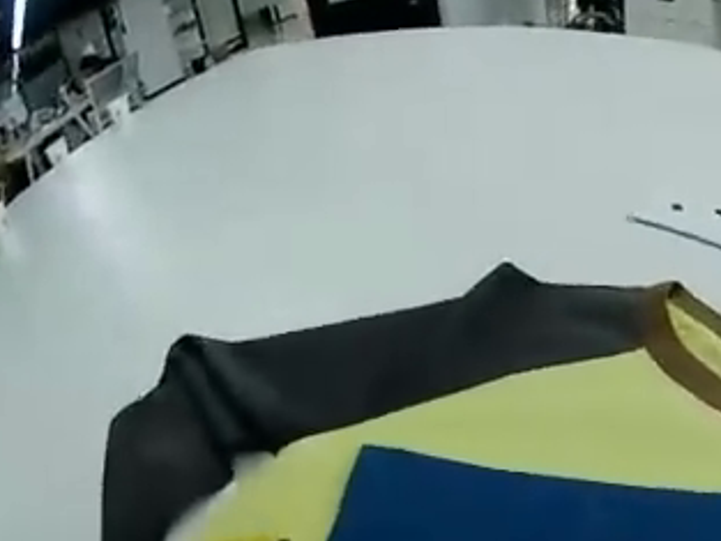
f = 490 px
depth of the spot at pixel x=132, y=528: 21.7 centimeters
estimated depth of the spot at pixel x=574, y=454: 17.7 centimeters
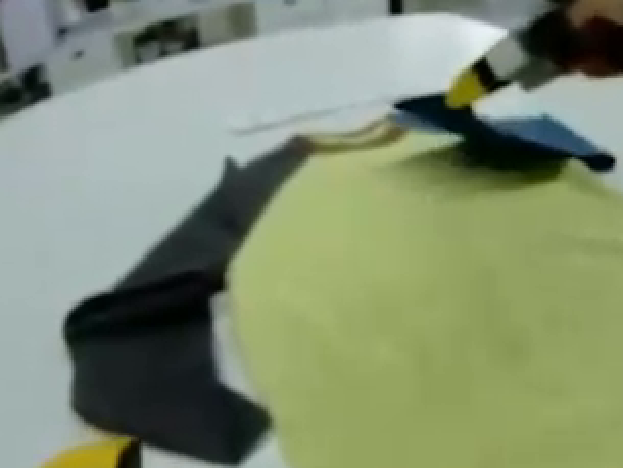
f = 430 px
depth of the spot at pixel x=593, y=97: 55.9 centimeters
estimated depth of the spot at pixel x=346, y=203: 36.0 centimeters
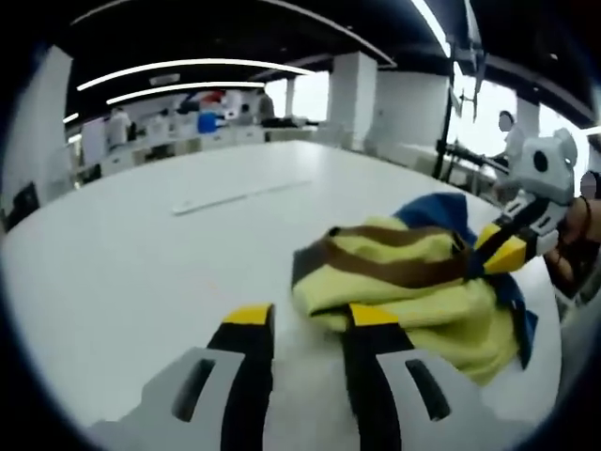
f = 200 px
depth of the spot at pixel x=245, y=160: 59.6 centimeters
estimated depth of the spot at pixel x=425, y=316: 10.0 centimeters
